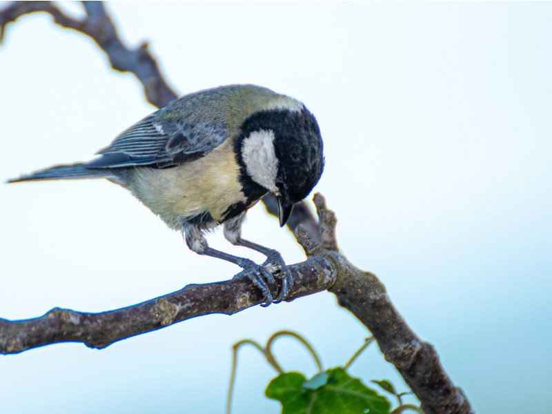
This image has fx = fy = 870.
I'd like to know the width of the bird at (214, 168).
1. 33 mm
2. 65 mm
2
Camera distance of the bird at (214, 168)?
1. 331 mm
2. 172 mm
1
